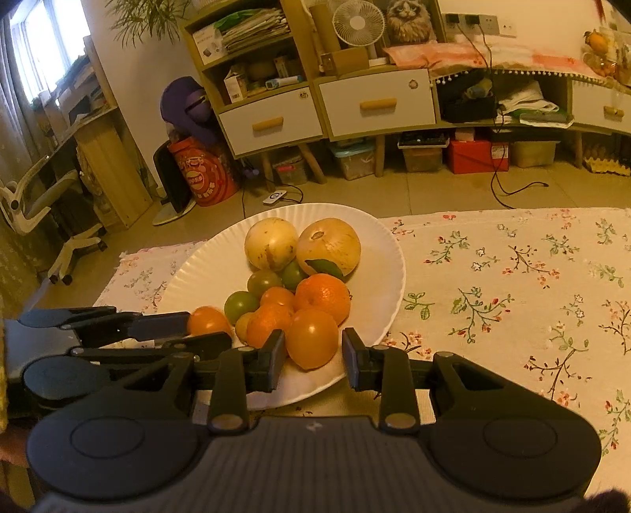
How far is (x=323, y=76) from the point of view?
85.5 centimetres

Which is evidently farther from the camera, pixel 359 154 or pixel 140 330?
pixel 359 154

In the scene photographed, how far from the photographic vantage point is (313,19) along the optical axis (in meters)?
0.752

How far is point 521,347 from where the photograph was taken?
15.8cm

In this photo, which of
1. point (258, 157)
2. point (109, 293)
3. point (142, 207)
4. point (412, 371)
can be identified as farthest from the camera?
point (142, 207)

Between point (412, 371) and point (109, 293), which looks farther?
point (109, 293)

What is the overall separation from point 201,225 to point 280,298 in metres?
1.068

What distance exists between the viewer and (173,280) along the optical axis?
26.1 centimetres

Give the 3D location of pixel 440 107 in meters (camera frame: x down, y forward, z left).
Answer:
(-0.527, 0.794, -0.418)

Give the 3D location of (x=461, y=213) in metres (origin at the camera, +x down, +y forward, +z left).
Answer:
(-0.058, 0.280, -0.157)

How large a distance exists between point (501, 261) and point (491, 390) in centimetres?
19.3

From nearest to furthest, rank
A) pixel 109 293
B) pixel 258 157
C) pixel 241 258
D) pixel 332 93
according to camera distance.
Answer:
pixel 241 258 < pixel 109 293 < pixel 332 93 < pixel 258 157

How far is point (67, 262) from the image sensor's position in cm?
131.2

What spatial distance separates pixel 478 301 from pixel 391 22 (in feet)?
3.694

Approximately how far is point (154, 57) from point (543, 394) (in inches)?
67.30

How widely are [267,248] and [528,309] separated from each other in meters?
0.219

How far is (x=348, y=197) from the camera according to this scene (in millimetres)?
997

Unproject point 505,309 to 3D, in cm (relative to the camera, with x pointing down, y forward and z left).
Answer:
(3.0, 18.3, -14.3)

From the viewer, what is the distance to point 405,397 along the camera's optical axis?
0.218ft

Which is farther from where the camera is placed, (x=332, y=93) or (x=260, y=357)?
(x=332, y=93)

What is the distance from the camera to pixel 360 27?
74.4 centimetres

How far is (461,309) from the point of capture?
198 mm

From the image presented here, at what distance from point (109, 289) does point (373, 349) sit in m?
0.427
